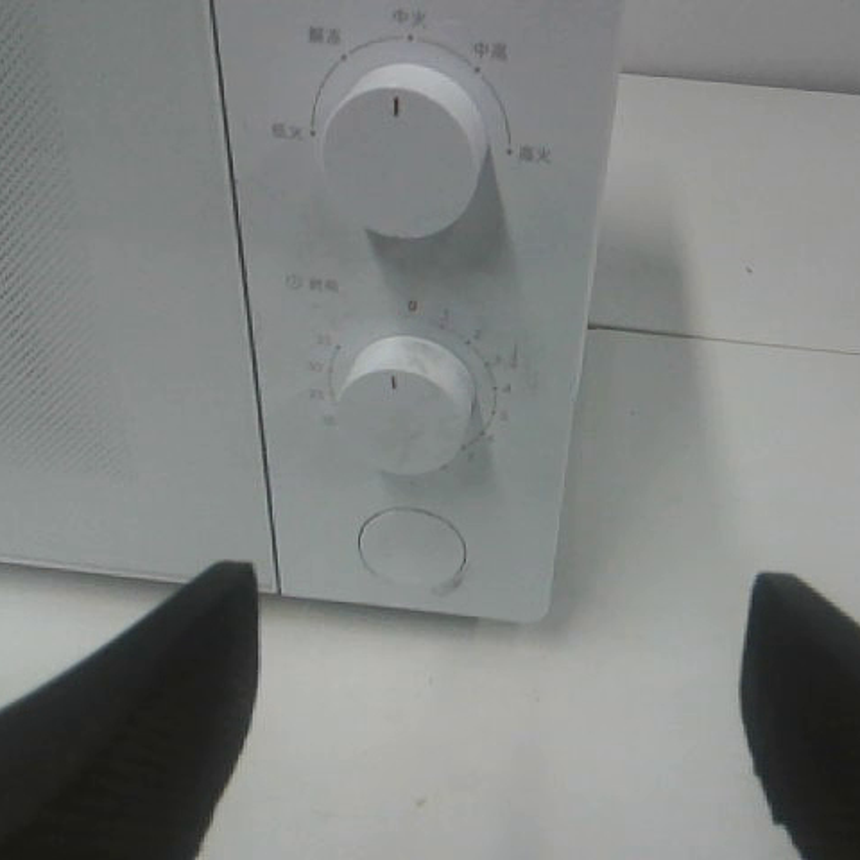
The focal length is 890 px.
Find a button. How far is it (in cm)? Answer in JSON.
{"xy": [412, 550], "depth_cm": 29.4}
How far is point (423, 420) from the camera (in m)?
0.245
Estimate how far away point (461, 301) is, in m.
0.243
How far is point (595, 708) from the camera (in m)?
0.300
